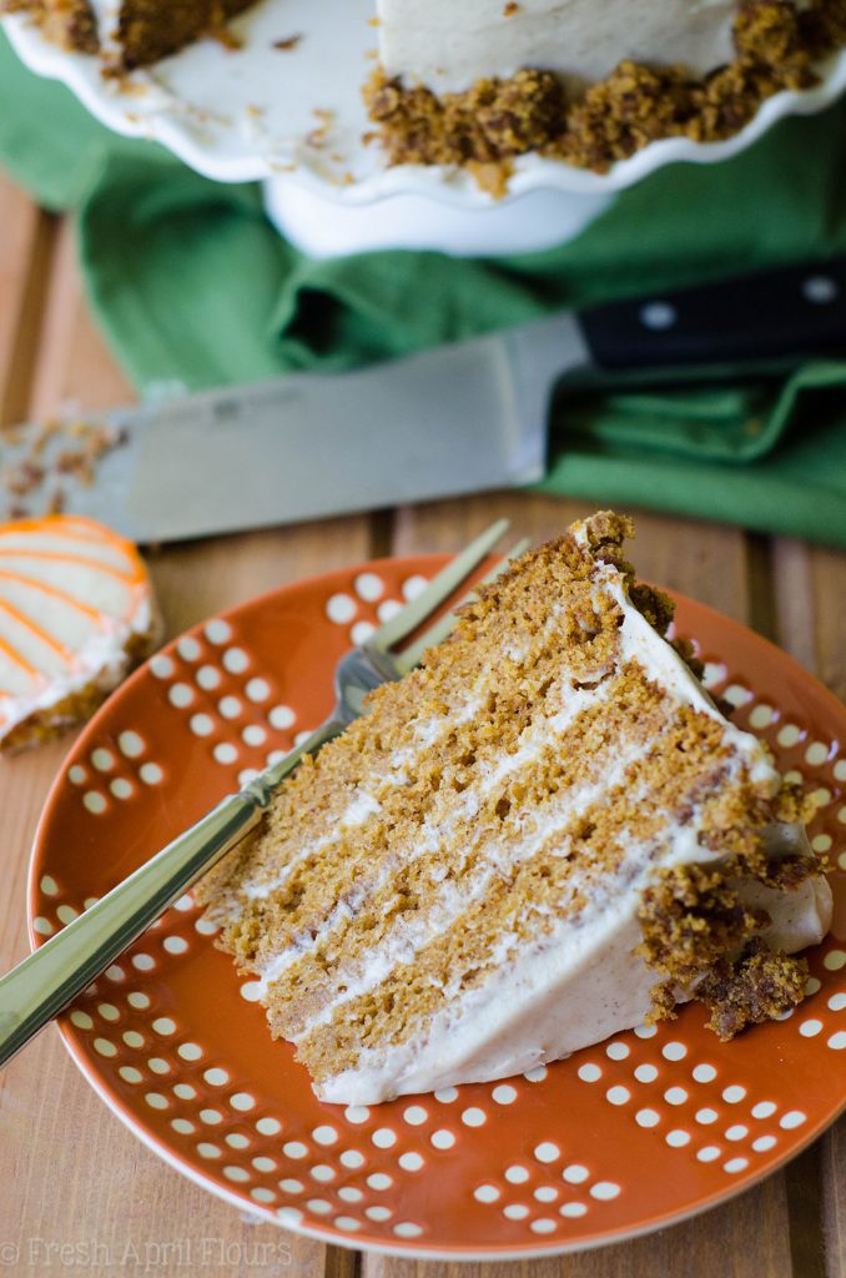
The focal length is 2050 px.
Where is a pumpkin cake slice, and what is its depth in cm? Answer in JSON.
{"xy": [522, 850], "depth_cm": 41.2}
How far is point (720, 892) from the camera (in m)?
0.394
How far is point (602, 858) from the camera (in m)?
0.398
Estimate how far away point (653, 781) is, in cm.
39.7
